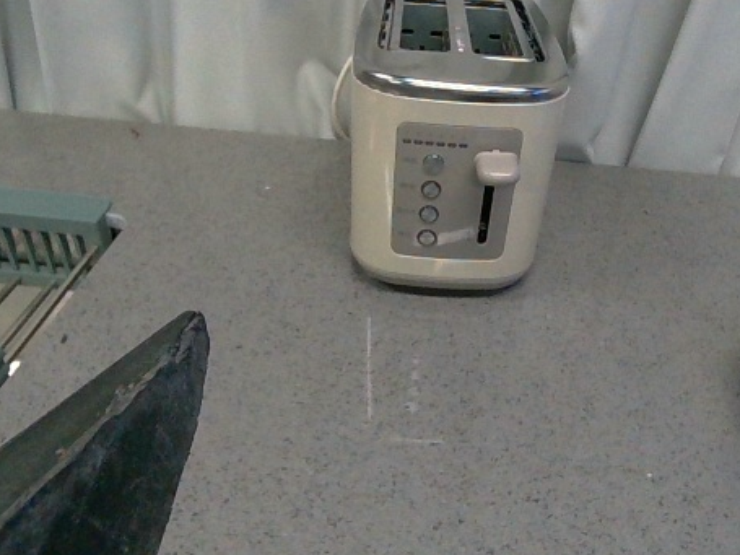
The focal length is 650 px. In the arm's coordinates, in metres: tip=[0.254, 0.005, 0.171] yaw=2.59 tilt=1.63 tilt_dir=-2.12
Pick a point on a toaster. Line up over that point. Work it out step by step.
Toaster: at (500, 59)
Going straight down, the gripper lands: below the picture
Gap right in the picture ≈ 0.051 m
Gap up in the picture ≈ 0.360 m
Picture right, in the arm's axes = (cos(yaw), sin(yaw)) = (cos(2.59), sin(2.59)) = (-0.852, 0.524)
Picture up, in the arm's axes = (-sin(yaw), cos(yaw)) = (-0.524, -0.852)
Move = gap right · picture right + gap up · picture up = 0.051 · (-0.852, 0.524) + 0.360 · (-0.524, -0.852) = (-0.232, -0.280) m
New position = tip + move = (0.254, 0.005) + (-0.232, -0.280) = (0.022, -0.275) m
Length of the move = √((-0.232)² + (-0.280)²) = 0.364 m
Already lined up (within 0.02 m)? 0.364 ≥ 0.02, so no
